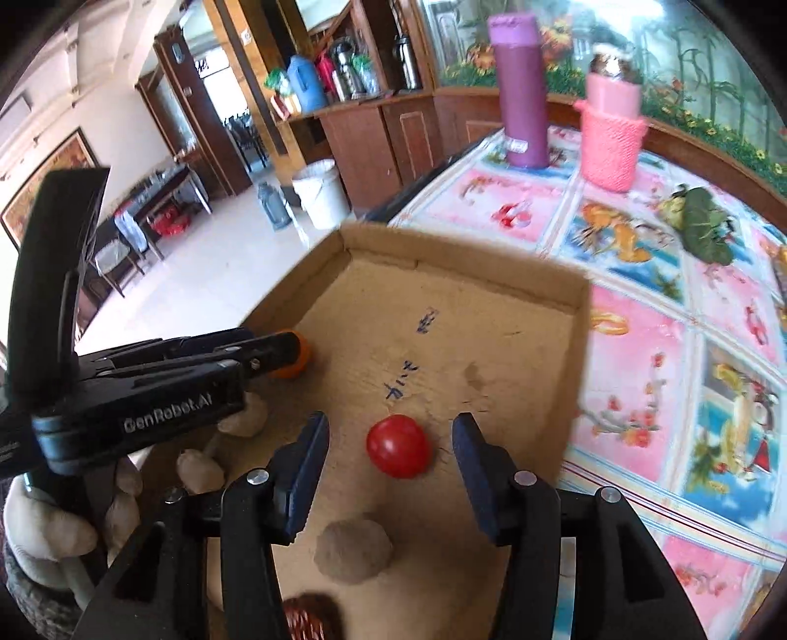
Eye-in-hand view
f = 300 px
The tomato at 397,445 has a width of 2.8 cm.
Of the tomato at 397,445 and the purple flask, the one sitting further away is the purple flask.
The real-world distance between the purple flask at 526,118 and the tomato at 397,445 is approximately 37.9 cm.
